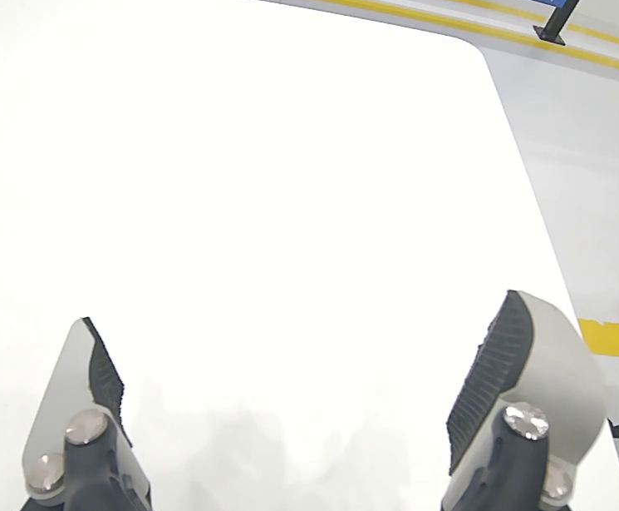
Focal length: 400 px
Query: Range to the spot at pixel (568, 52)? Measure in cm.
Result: approximately 197.9cm
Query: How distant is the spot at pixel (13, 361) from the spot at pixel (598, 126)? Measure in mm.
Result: approximately 2085mm
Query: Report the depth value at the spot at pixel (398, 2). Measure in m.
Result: approximately 1.809m
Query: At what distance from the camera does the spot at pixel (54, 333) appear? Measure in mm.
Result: approximately 191mm
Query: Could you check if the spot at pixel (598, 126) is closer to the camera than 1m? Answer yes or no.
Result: no
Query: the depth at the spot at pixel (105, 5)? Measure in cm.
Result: approximately 37.4cm
